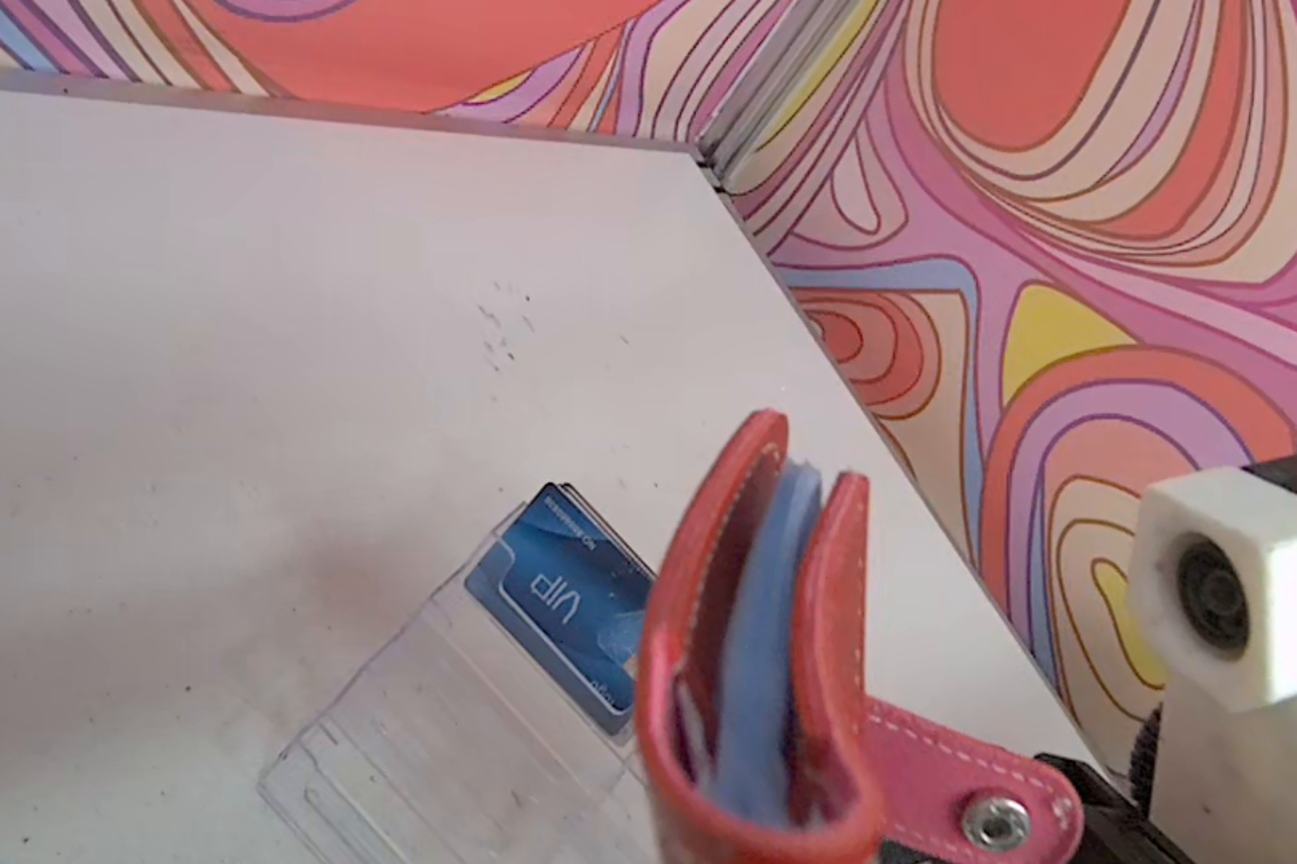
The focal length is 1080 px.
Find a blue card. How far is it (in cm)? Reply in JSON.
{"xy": [558, 579], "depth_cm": 43.5}
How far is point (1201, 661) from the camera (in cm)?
19.4
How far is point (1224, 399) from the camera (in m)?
0.74
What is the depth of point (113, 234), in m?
0.53
